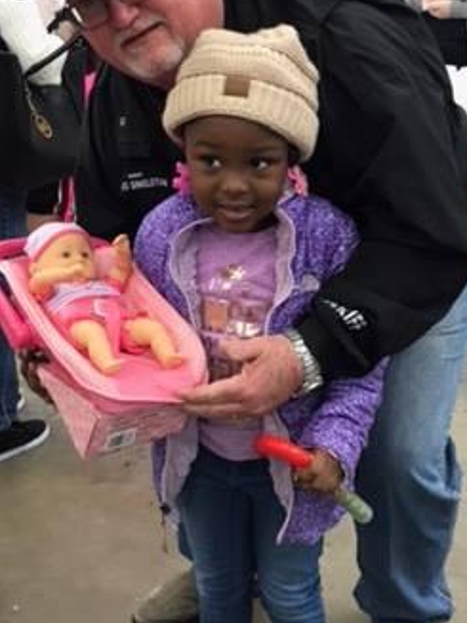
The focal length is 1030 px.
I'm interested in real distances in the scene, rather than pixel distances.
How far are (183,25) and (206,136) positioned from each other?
7.3 inches

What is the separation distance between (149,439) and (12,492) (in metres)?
1.36

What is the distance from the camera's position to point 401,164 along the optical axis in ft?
4.27

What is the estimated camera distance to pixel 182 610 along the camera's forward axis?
2086 millimetres

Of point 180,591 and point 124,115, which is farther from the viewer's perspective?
point 180,591

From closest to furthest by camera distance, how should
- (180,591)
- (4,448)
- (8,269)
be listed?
(8,269)
(180,591)
(4,448)

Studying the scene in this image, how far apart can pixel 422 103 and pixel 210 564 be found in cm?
76

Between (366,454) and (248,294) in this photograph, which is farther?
(366,454)

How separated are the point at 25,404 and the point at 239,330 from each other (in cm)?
184

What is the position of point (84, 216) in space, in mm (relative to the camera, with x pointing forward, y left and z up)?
(1664, 240, 155)

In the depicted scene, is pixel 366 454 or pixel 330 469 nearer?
pixel 330 469

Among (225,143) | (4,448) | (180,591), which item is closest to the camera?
(225,143)

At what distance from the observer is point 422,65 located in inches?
54.9

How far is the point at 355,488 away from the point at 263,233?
1.87 feet

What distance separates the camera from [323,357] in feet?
4.31

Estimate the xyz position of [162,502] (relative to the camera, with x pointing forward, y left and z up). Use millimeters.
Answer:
(1602, 107, -289)

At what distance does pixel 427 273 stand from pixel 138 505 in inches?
54.6

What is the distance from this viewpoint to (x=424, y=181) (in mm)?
1309

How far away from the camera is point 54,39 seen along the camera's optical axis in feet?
7.90

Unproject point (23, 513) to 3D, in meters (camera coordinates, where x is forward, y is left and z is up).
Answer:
(2.55, 0.51, -0.49)

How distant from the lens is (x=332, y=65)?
1337 mm

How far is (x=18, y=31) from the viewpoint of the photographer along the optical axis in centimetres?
232

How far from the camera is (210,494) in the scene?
153cm
